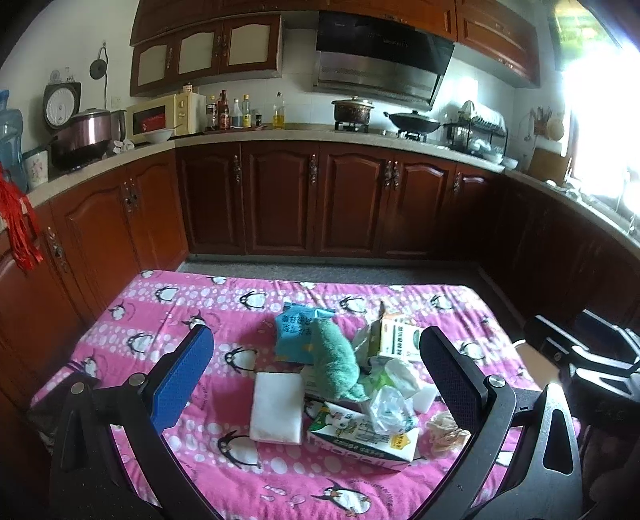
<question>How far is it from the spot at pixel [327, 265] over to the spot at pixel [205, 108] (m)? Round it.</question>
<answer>1.3 metres</answer>
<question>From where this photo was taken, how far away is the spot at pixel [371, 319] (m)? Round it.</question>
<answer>0.4 metres</answer>
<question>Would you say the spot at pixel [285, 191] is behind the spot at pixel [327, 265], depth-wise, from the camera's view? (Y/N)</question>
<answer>N</answer>
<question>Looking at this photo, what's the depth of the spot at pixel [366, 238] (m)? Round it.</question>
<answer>1.4 metres</answer>
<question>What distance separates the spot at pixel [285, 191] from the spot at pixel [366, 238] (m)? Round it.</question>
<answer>0.5 metres</answer>
